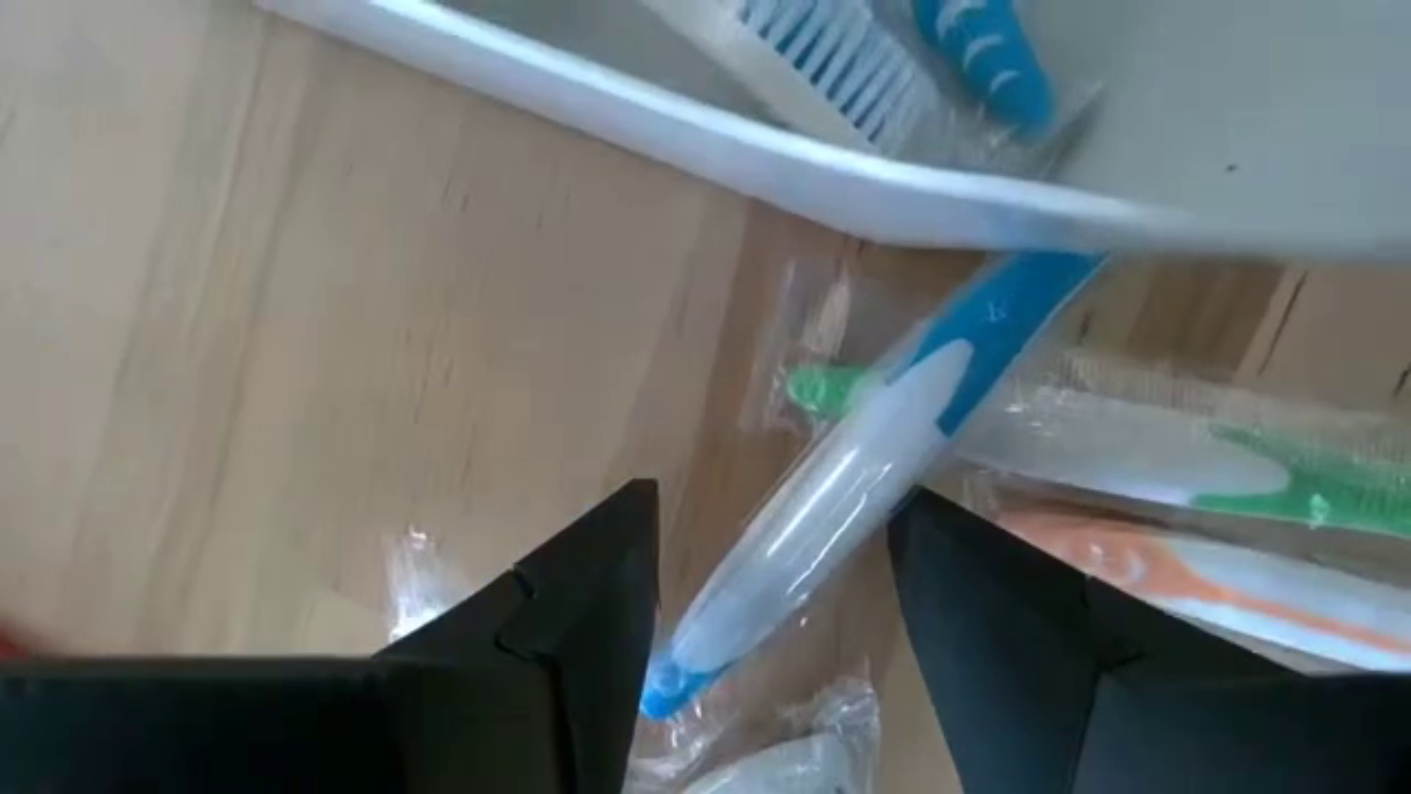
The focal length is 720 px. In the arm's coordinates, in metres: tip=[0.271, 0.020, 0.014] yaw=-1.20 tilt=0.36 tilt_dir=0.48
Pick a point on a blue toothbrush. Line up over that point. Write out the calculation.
Blue toothbrush: at (885, 477)
Where the gripper would land: (776, 527)
Offset right in the picture ≈ 0.014 m
Offset up in the picture ≈ 0.009 m
Picture right, in the arm's axes = (cos(yaw), sin(yaw)) = (cos(-1.20), sin(-1.20)) = (0.362, -0.932)
Picture up, in the arm's axes = (-sin(yaw), cos(yaw)) = (0.932, 0.362)
Move = offset right × picture right + offset up × picture up = 0.014 × (0.362, -0.932) + 0.009 × (0.932, 0.362) = (0.013, -0.010) m
New position = tip + move = (0.271, 0.020) + (0.013, -0.010) = (0.284, 0.010) m
Distance to move = √(0.013² + (-0.010)²) = 0.016 m
Lined up before moving (within 0.02 m)? 0.016 < 0.02, so yes
